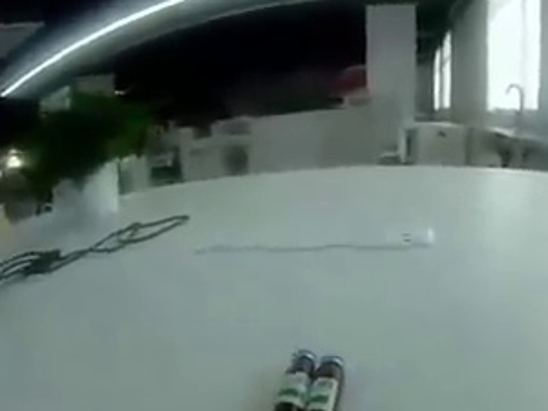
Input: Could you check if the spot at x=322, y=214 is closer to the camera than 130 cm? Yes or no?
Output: yes
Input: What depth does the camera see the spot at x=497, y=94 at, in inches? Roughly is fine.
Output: 120 in
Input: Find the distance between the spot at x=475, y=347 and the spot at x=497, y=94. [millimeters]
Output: 3582 mm
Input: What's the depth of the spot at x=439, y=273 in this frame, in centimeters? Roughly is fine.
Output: 33 cm
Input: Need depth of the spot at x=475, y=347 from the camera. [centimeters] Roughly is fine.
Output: 21 cm
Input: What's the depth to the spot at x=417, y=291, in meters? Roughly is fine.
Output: 0.31 m
